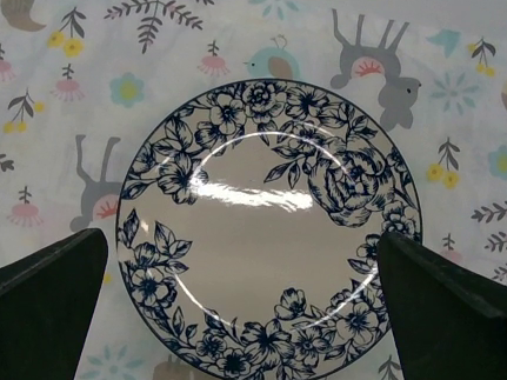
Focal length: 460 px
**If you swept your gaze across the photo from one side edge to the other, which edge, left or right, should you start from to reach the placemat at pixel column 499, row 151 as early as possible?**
right

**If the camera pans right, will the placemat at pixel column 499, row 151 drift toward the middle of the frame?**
yes

